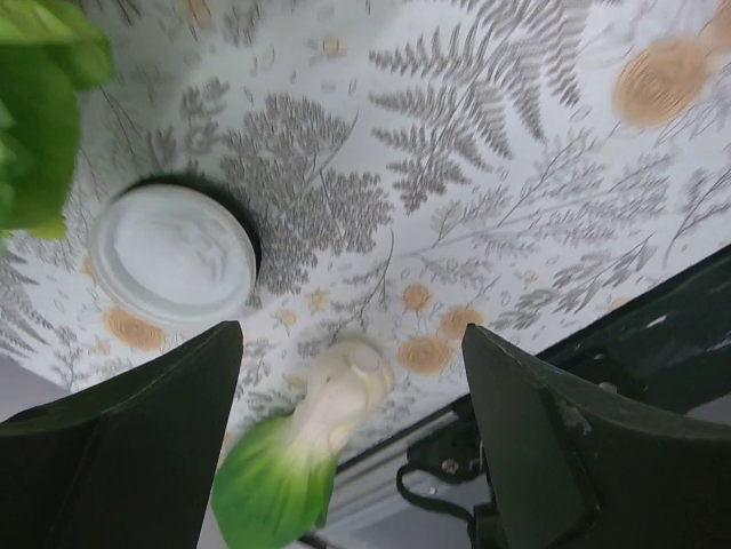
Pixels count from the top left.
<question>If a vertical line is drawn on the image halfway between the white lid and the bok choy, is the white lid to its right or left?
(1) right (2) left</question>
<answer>(2)</answer>
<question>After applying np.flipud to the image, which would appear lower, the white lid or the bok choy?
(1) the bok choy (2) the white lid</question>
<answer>(2)</answer>
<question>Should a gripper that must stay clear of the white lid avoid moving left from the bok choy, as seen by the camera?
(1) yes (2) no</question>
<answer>(1)</answer>
